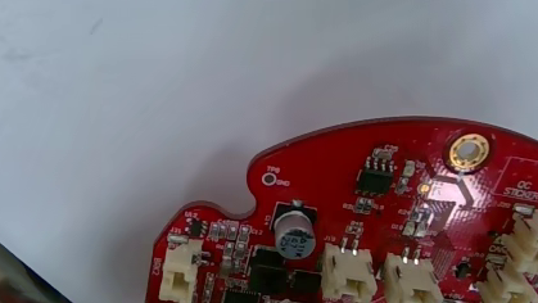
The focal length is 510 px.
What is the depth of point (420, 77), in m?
0.11
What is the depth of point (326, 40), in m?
0.10
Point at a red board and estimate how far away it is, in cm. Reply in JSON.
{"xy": [469, 218], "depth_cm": 9.5}
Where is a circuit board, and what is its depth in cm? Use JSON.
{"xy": [451, 207], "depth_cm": 9.4}
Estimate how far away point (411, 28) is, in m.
0.11
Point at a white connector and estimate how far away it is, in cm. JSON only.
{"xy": [180, 270], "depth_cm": 9.4}
